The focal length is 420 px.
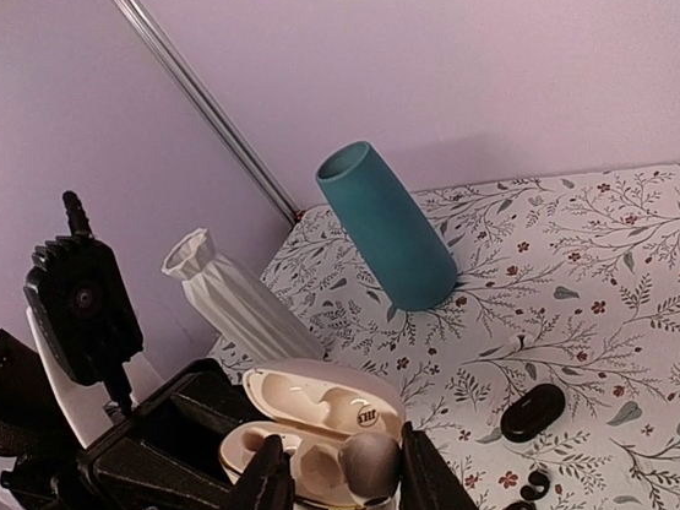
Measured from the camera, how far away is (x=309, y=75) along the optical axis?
637 mm

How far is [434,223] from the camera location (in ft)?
2.096

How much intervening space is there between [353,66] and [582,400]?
1.754ft

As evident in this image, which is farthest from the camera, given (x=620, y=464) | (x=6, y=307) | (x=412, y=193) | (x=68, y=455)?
(x=412, y=193)

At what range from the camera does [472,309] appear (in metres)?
0.485

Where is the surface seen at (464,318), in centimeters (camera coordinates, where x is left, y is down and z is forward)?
(-14.9, 7.6, 48.2)

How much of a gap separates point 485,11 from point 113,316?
0.503 m

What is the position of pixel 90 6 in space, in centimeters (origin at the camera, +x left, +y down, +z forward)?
(47.8, -46.6, 59.8)

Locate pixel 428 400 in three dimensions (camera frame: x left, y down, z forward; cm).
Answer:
(-9.6, 15.8, 43.1)

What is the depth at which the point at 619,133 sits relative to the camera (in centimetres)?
45.3

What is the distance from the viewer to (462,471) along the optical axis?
35.2 centimetres

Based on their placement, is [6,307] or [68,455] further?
[6,307]

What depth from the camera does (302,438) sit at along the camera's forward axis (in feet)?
0.363

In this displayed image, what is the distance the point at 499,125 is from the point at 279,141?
428 mm

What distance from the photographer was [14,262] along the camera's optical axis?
1.742ft

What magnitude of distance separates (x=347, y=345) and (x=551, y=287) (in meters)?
0.275

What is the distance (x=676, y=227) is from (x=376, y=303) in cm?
41.1

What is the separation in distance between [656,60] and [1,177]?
0.935 metres

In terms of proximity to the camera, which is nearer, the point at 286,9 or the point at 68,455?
the point at 68,455

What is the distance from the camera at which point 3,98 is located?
0.501 meters

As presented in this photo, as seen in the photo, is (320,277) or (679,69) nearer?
(679,69)

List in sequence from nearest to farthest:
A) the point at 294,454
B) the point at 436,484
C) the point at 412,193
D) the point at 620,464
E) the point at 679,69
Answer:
the point at 436,484 → the point at 294,454 → the point at 620,464 → the point at 679,69 → the point at 412,193

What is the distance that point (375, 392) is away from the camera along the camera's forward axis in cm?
10.3
